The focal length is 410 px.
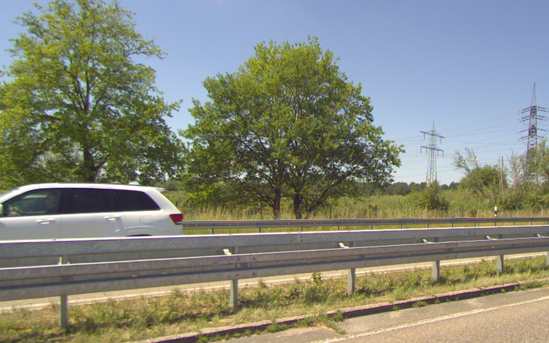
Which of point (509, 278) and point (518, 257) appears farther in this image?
point (518, 257)

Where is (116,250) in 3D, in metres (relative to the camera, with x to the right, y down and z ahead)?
(-1.93, 0.94, 5.17)

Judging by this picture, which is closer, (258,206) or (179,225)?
(179,225)

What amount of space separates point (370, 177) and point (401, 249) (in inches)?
870

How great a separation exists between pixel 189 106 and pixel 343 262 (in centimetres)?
2263

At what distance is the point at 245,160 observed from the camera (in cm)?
2735

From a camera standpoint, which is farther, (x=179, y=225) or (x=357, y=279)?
(x=179, y=225)

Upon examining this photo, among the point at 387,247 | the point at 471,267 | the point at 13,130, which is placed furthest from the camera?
the point at 13,130

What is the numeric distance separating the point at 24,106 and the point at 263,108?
464 inches

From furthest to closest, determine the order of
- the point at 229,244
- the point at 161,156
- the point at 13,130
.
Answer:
the point at 161,156, the point at 13,130, the point at 229,244

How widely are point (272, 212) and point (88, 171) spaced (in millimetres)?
16257

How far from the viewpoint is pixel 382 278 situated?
7.13 m

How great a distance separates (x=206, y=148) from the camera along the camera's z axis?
25429mm

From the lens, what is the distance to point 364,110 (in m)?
29.5

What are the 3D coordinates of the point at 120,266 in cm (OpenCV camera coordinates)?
(-167, 100, 455)

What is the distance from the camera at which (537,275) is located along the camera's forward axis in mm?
7264

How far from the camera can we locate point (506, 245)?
7847 millimetres

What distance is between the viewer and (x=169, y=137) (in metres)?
22.6

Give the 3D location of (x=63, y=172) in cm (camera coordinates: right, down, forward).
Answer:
(-1108, 8, 2268)

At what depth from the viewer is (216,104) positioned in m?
27.1

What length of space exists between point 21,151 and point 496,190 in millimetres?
43835

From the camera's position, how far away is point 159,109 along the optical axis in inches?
827

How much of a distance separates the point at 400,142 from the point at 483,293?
24422 mm
